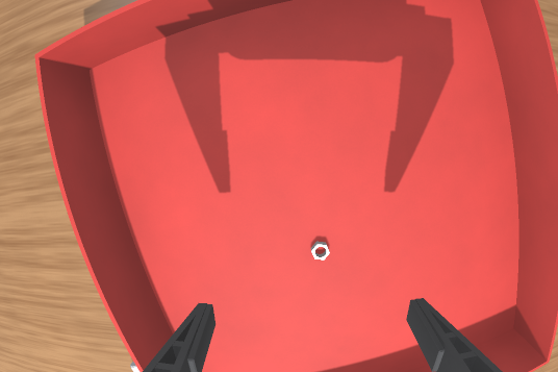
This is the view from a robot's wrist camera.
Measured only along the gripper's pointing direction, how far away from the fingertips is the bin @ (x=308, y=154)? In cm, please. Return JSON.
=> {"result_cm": 7.1}
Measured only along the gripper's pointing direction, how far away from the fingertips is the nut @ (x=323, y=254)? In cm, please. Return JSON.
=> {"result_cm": 6.4}
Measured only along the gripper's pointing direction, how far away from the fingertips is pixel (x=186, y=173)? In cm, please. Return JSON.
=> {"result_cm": 7.0}
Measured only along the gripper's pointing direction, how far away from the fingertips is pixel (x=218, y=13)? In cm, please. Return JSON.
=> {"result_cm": 6.8}
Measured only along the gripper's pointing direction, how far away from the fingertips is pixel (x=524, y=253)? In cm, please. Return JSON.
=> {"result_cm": 5.9}
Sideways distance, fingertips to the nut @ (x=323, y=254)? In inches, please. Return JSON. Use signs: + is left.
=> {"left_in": -0.4}
